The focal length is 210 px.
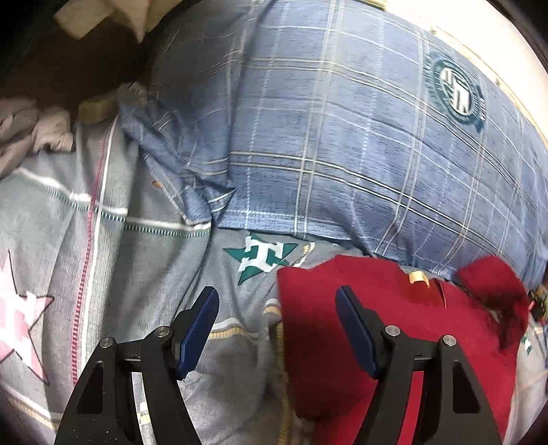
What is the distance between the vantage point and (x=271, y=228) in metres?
0.296

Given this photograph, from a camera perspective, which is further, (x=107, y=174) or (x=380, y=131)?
(x=380, y=131)

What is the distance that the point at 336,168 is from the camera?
25.2cm

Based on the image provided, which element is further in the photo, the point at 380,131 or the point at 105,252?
the point at 380,131

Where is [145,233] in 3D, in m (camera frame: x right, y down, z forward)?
(-0.146, 0.002, 0.207)

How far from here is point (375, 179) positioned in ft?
0.812

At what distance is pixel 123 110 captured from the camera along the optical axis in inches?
8.08

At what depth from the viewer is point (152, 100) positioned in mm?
238

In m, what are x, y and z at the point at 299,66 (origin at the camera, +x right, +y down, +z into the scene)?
(0.032, -0.223, 0.221)

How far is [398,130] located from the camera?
8.82 inches

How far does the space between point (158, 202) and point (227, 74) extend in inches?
7.45

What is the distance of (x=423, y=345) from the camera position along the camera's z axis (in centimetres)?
6.6

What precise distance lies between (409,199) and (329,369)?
0.234 meters

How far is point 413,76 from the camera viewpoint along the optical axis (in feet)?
0.632

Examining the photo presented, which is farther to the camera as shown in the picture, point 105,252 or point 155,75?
point 155,75

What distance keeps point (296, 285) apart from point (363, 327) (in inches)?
5.19

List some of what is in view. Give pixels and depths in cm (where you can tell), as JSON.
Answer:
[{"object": "big blue plaid pillow", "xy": [342, 137], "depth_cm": 24.0}, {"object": "small dark-red garment", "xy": [320, 331], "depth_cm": 17.0}, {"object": "crumpled pale cloth", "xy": [31, 134]}]

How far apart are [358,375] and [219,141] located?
298 millimetres
